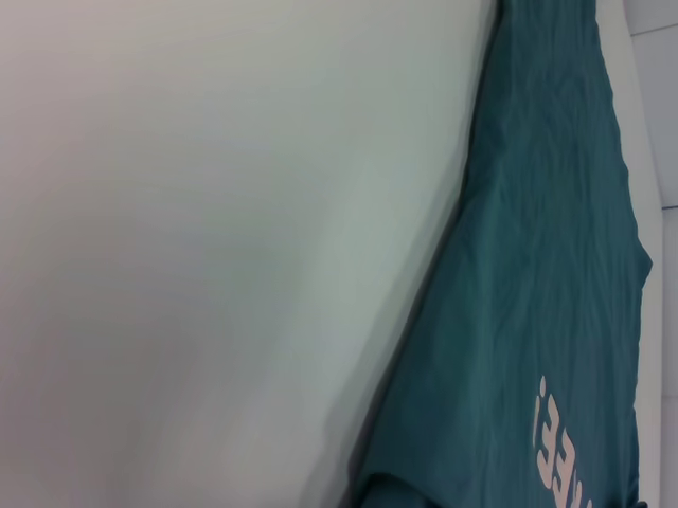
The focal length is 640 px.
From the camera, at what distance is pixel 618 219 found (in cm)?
71.0

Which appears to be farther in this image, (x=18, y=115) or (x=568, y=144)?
(x=568, y=144)

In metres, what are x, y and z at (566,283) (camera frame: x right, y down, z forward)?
(0.173, 0.018, 0.479)

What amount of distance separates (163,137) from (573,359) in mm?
408

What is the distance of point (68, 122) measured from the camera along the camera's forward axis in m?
0.125

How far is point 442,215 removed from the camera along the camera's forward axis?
28.9 cm

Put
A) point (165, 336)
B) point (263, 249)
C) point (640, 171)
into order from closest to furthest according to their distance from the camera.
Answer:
point (165, 336), point (263, 249), point (640, 171)

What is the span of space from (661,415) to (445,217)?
84.4 centimetres

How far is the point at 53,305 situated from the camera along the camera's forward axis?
4.69 inches

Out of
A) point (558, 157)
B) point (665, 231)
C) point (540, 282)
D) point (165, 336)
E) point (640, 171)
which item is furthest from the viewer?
point (665, 231)

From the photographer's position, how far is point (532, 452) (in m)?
0.366

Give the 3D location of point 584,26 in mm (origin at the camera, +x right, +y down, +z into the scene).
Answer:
(239, -220, 618)

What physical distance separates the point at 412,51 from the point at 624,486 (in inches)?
19.23

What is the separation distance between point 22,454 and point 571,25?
577 mm

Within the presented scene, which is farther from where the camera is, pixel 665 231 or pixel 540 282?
pixel 665 231

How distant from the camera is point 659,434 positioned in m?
0.917

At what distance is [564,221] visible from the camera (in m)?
0.491

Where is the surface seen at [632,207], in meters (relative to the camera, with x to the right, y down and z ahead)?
(0.371, -0.063, 0.804)

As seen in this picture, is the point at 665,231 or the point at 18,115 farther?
the point at 665,231

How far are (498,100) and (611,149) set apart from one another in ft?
1.362

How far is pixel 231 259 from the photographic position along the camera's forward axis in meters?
0.162

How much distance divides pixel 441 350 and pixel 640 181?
0.818 m

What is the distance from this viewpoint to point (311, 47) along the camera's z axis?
0.667 feet
